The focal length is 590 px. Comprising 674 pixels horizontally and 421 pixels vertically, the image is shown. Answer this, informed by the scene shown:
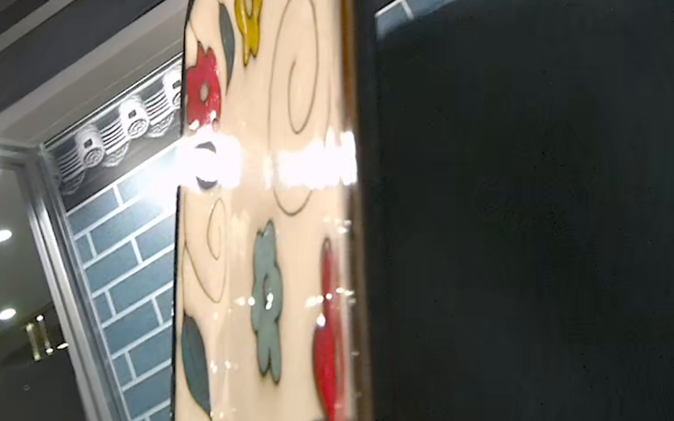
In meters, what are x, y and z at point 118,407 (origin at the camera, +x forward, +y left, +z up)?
(0.810, 0.277, -0.226)

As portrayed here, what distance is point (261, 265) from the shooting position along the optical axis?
0.131 metres

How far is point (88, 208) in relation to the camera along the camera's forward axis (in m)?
0.833

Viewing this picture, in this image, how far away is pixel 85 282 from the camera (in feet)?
2.721

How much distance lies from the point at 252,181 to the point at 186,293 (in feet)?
0.314

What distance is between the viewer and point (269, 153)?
123 millimetres

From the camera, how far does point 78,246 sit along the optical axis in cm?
83.5

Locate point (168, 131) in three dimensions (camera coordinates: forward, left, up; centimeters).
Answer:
(79.5, 22.6, 10.3)

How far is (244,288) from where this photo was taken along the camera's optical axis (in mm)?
148

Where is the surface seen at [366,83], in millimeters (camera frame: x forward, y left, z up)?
(79, -4, 16)

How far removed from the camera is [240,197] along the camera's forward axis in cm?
15.1

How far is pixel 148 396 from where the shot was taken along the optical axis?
80.2cm

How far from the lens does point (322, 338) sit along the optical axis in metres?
0.092

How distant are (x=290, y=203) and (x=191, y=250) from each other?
0.373ft
